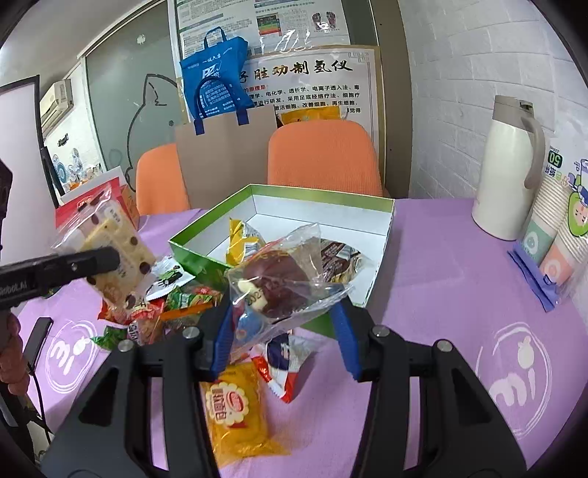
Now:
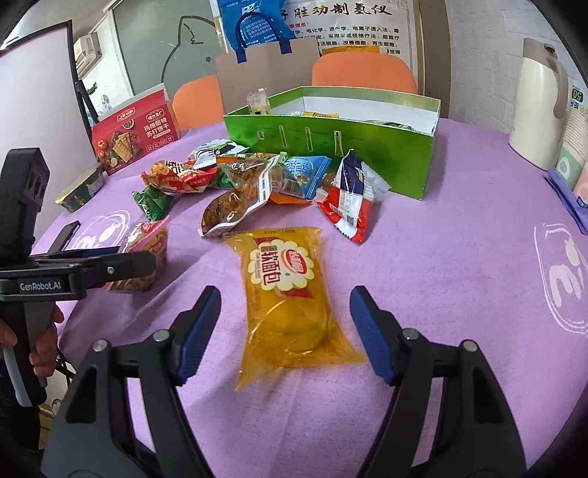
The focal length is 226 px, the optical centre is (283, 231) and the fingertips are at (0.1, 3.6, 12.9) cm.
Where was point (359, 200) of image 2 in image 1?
[284, 374]
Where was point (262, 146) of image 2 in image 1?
[206, 277]
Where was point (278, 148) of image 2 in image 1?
[221, 284]
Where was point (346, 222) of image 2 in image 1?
[277, 384]
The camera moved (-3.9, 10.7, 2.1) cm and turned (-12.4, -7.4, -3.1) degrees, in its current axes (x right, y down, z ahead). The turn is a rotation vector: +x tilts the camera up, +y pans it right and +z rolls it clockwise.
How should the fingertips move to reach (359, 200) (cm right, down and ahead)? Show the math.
Same point in image 1: (284, 374)
Lens distortion: too large to triangulate
Estimated depth ≈ 16.4 cm
Right of the camera ≈ 5.7 cm
Down from the camera ≈ -2.3 cm
Offset = (right, down, depth) - fingertips = (5.7, -2.3, 16.4) - (0.1, 3.6, 12.9) = (5.6, -5.9, 3.5) cm
Would closing now pinch that exact spot? no
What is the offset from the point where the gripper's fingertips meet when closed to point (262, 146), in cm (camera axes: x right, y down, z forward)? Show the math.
Same point in image 1: (206, 277)
Lens distortion: too large to triangulate
Estimated depth ≈ 28.7 cm
Right of the camera ≈ -2.9 cm
Down from the camera ≈ -11.3 cm
Offset = (right, down, depth) - fingertips = (-2.9, -11.3, 28.7) - (0.1, 3.6, 12.9) = (-3.0, -14.9, 15.8) cm
Would closing now pinch that exact spot? no
